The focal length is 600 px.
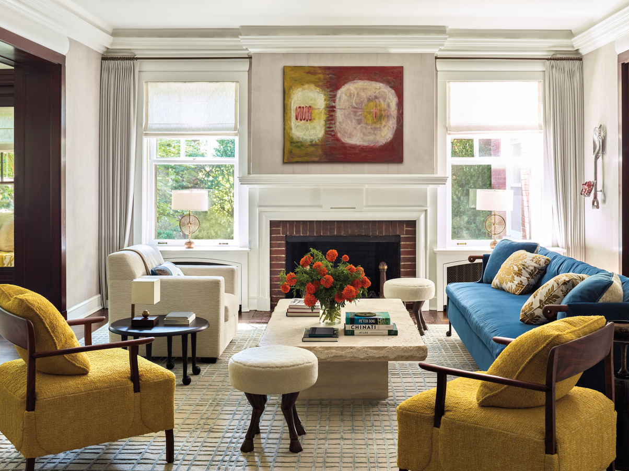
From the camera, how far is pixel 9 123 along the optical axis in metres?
7.08

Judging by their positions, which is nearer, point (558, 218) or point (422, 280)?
point (422, 280)

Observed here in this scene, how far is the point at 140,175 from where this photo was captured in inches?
268

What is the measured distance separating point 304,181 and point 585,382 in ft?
13.0

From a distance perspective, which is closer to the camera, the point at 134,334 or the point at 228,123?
the point at 134,334

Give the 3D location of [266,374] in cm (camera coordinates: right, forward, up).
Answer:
(-23, 291, -67)

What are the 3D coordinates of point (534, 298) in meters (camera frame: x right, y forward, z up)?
(1.36, 3.65, -0.39)

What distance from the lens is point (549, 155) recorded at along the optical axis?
6.60 meters

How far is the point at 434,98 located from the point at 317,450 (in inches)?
178

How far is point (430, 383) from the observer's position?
3993mm

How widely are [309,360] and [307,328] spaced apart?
0.77 meters

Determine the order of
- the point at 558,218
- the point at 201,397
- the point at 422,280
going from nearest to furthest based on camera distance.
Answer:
the point at 201,397 → the point at 422,280 → the point at 558,218

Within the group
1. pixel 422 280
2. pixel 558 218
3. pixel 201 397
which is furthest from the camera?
pixel 558 218

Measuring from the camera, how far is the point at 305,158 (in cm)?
649

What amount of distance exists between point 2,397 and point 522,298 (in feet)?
11.4

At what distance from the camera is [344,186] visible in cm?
647

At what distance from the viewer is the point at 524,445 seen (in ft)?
6.81

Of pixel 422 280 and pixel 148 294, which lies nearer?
pixel 148 294

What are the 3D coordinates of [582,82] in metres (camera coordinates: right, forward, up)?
(2.95, 6.53, 1.69)

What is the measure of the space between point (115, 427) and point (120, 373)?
0.78 feet

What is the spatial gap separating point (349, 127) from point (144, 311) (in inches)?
130

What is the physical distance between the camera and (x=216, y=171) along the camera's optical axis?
6.91 meters

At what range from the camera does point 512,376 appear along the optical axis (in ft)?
7.26
